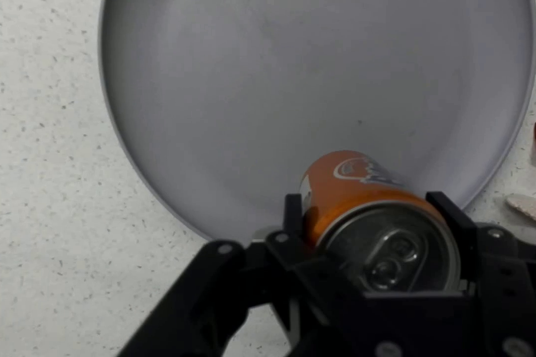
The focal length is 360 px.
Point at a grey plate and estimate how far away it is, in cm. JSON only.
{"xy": [254, 85], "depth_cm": 23.7}
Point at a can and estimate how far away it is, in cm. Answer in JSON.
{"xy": [375, 227], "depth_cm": 13.5}
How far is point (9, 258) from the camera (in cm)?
26.3
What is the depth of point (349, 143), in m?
0.247
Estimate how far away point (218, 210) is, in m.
0.252
